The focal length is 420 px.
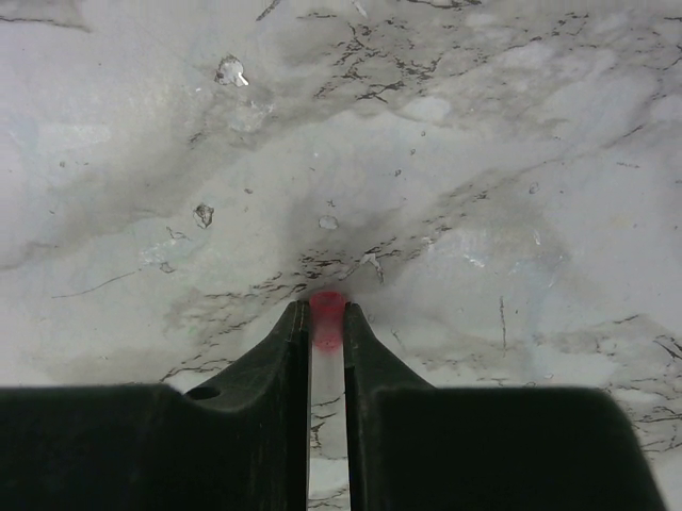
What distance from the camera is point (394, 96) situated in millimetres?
123

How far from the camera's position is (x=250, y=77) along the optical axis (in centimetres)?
12.2

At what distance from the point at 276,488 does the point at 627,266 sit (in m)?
0.135

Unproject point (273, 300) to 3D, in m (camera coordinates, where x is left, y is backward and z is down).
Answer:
(0.026, -0.152, 0.015)

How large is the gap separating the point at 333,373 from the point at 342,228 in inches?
2.36

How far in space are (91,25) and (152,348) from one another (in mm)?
111

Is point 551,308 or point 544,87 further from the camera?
point 551,308

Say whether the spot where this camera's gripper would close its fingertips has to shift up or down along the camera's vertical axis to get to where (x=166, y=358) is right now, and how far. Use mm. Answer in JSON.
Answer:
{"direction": "down", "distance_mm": 20}

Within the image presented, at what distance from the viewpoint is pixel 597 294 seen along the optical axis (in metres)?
0.147

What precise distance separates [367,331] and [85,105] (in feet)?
0.356

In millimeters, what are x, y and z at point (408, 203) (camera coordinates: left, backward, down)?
(-21, -136, -18)

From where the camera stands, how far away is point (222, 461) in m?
0.052

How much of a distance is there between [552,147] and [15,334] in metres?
0.206

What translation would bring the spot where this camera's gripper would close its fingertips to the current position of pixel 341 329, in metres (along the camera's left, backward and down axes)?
(-0.005, -0.002, 0.006)

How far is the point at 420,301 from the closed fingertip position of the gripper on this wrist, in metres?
0.033

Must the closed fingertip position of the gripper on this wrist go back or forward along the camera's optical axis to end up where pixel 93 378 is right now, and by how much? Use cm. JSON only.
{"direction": "forward", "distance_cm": 2.0}

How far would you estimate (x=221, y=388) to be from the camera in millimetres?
75

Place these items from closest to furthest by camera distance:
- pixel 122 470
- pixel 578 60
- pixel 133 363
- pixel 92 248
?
1. pixel 122 470
2. pixel 578 60
3. pixel 92 248
4. pixel 133 363

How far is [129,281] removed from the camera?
15.0 cm

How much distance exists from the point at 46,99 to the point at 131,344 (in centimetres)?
9.0

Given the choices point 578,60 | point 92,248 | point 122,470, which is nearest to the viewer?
point 122,470

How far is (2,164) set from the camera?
13.4 centimetres

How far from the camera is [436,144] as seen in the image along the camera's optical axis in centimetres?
12.8

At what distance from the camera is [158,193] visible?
0.137 metres

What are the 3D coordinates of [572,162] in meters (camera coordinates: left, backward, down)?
(-0.071, -0.129, -0.030)

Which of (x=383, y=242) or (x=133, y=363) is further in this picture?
(x=133, y=363)
